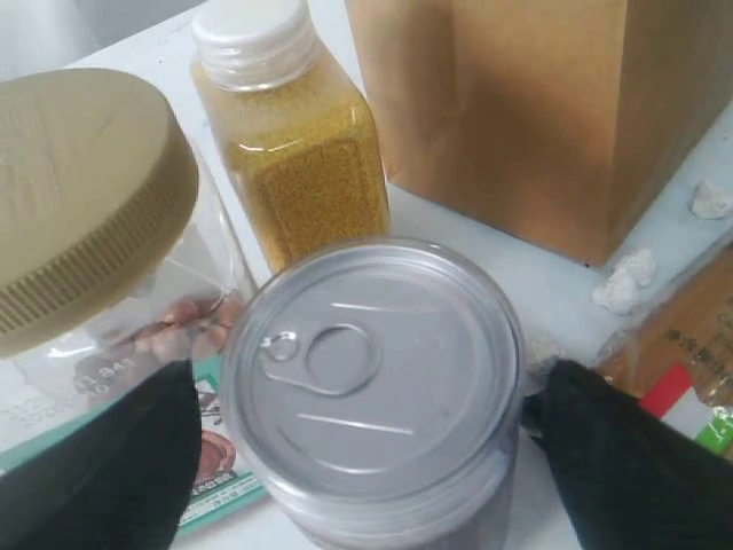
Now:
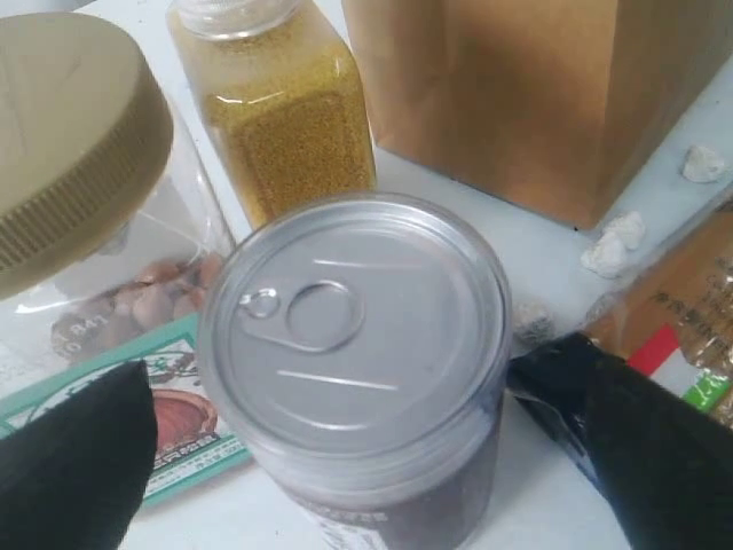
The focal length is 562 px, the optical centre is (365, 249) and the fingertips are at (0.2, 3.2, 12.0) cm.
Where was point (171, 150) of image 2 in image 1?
[196, 199]
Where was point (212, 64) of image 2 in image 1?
[234, 114]
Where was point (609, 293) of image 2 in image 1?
[622, 330]
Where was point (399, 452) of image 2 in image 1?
[416, 496]
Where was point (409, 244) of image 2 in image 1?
[423, 287]
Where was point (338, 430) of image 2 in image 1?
[356, 474]
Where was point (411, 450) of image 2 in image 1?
[429, 495]
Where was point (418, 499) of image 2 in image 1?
[436, 541]
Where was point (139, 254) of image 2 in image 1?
[163, 297]
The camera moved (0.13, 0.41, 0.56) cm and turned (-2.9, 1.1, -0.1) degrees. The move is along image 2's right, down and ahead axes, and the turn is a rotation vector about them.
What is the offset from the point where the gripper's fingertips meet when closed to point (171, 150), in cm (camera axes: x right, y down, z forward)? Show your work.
Match in image 1: (196, 199)
Lens distortion: small
With the camera's turn undone = (196, 199) rotated by (2.9, -1.1, 0.1) degrees = (183, 169)
Shift in y = 169 - 150 = 19 px
Pixels from centre = 169 - 249 = -80 px
Depth = (focal length * move down - pixels from centre * move ahead) / shift = (562 * 0.41 - (-80) * 0.56) / 19 = (230.42 - (-44.8)) / 19 = 275.22 / 19 = 14.5 cm
Right of the camera = (x - centre x) * depth / focal length = (171 - 365) * 14.5 / 562 = -5.0 cm
Down from the camera = (y - centre y) * depth / focal length = (150 - 249) * 14.5 / 562 = -2.6 cm
From the fingertips = (right, down, depth) - fingertips = (-5.0, -2.6, 14.5) - (0.2, 3.2, 12.0) = (-5.2, -5.8, 2.5) cm
Between the fingers? no
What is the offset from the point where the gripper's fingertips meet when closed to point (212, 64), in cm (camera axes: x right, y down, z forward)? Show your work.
Match in image 1: (234, 114)
Lens distortion: small, but the point shifts too little to triangulate reliably
Depth by eye: about 18.6 cm
Right of the camera = (x - centre x) * depth / focal length = (212 - 365) * 18.6 / 562 = -5.1 cm
Down from the camera = (y - centre y) * depth / focal length = (64 - 249) * 18.6 / 562 = -6.1 cm
From the fingertips = (right, down, depth) - fingertips = (-5.1, -6.1, 18.6) - (0.2, 3.2, 12.0) = (-5.3, -9.3, 6.6) cm
Between the fingers? no
